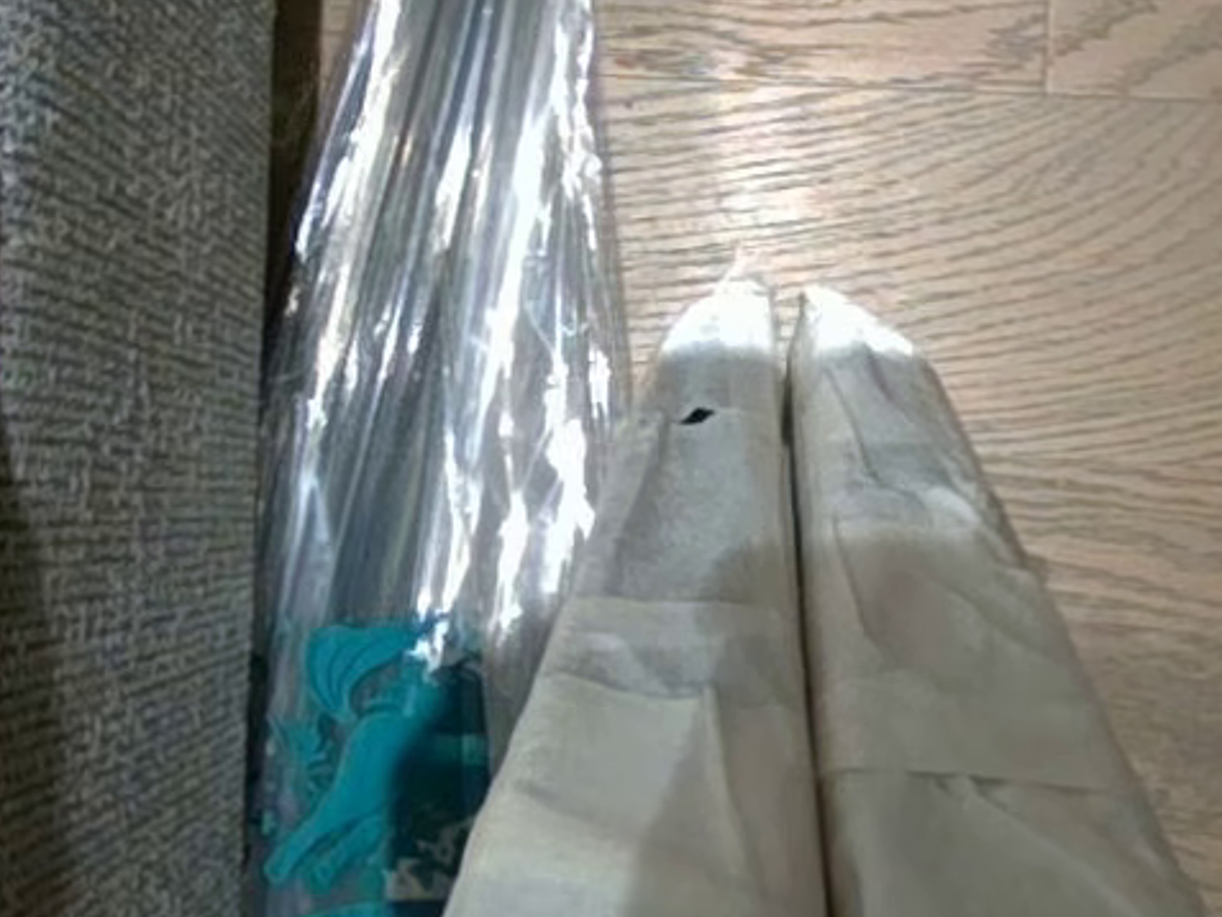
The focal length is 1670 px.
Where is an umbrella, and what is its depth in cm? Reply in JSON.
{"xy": [441, 380], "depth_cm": 55.2}
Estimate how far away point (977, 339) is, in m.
0.601
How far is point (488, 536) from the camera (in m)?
0.534
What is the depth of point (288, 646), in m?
0.523
